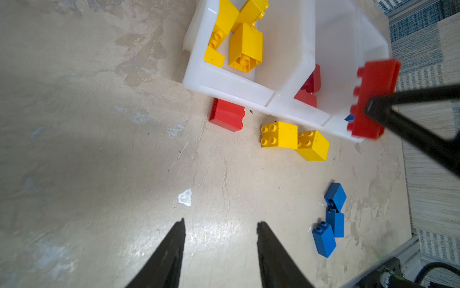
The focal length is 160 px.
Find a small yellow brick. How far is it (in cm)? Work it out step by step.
Pixel: (245, 54)
Edge pixels: (229, 46), (262, 49)
Size in the image = sqrt((262 - 229)^2 + (49 - 46)^2) = 33 px
Real size: about 4.2 cm
Distance from the camera = focal length * real size / size in the image = 160 * 4.2 / 33 = 20.4 cm
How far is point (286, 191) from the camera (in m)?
0.246
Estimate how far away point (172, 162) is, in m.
0.171
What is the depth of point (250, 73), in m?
0.233
